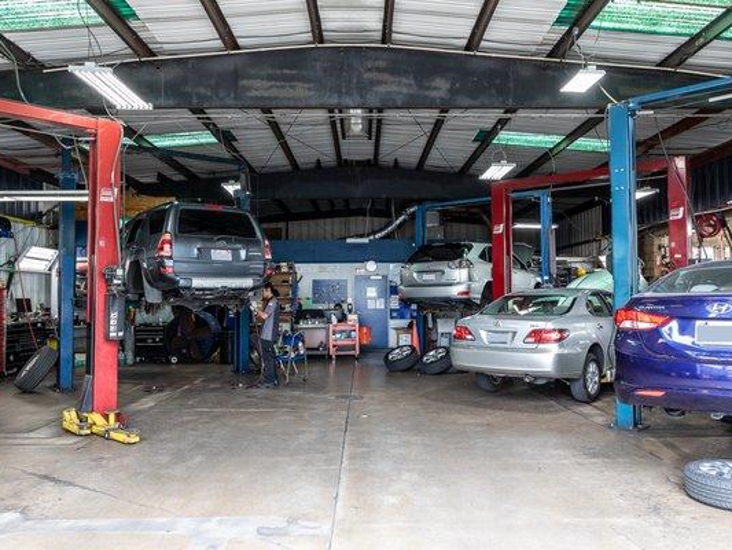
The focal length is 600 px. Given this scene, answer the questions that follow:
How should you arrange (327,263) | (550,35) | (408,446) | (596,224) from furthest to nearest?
(596,224)
(327,263)
(550,35)
(408,446)

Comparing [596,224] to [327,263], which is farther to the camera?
[596,224]

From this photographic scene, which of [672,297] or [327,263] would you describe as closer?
[672,297]

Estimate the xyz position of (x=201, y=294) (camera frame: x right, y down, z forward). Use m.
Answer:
(-1.96, 0.24, 7.15)

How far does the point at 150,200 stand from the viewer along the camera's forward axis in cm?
1094

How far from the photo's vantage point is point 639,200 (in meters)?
15.1

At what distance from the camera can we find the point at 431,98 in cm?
727

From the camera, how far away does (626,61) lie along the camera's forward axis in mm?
7329

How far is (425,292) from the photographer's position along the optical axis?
36.1 ft

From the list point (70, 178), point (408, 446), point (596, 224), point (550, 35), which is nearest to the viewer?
point (408, 446)

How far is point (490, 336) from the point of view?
287 inches

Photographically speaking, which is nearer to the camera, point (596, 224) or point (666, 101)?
point (666, 101)

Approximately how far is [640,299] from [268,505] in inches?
119

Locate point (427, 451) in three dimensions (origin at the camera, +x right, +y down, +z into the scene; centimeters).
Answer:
(54, 155, 524)

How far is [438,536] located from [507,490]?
3.18 ft

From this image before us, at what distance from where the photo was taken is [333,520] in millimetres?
3645

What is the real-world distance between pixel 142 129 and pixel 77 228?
407cm

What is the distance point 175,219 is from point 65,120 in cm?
159

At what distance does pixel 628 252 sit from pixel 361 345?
921 cm

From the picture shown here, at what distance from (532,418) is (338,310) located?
7927 millimetres

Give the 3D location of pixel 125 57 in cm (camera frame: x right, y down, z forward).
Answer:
(-285, -258, 715)

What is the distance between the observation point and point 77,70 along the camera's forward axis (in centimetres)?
572

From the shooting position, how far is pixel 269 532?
11.4ft
